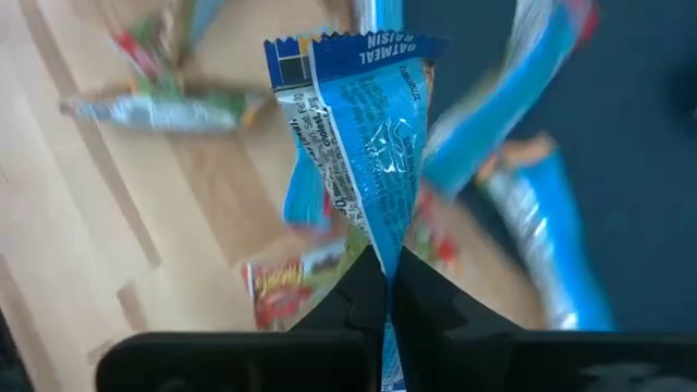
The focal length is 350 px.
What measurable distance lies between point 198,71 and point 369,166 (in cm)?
19.7

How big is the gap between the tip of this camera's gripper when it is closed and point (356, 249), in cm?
8.5

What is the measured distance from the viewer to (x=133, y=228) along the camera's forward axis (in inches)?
9.58

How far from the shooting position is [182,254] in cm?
23.5

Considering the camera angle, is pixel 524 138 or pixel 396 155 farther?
pixel 524 138

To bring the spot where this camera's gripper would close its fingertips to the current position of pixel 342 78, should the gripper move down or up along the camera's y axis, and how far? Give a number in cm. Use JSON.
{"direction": "up", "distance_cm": 4.7}

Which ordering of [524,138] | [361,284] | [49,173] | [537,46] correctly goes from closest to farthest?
[361,284]
[537,46]
[524,138]
[49,173]

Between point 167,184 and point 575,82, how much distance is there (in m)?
0.254

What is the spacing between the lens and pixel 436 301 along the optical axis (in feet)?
0.228

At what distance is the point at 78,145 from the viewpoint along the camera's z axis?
254 millimetres

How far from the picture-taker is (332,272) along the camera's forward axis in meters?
0.192

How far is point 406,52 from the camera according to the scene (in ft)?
0.293

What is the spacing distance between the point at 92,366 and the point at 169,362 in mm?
289

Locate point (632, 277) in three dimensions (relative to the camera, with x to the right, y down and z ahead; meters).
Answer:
(0.145, 0.041, 0.180)

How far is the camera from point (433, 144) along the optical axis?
175 mm

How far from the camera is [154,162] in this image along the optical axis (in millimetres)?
241

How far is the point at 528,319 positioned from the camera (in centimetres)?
19.1

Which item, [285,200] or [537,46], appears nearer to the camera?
[537,46]

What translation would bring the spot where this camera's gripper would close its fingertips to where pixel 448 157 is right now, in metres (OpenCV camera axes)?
(0.038, -0.039, 0.068)

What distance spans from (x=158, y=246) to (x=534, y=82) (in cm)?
24.6

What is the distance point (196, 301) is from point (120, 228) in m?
0.077

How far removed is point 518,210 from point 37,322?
33.6 cm

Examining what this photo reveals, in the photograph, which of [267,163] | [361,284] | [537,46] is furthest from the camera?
[267,163]

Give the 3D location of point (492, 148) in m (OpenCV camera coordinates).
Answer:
(0.072, -0.025, 0.179)

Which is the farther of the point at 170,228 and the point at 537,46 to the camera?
the point at 170,228

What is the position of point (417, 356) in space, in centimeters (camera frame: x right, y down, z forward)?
(1.4, 3.2, 7.1)

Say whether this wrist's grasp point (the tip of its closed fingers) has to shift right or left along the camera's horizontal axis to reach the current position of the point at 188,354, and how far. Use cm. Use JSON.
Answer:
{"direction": "left", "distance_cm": 2.7}
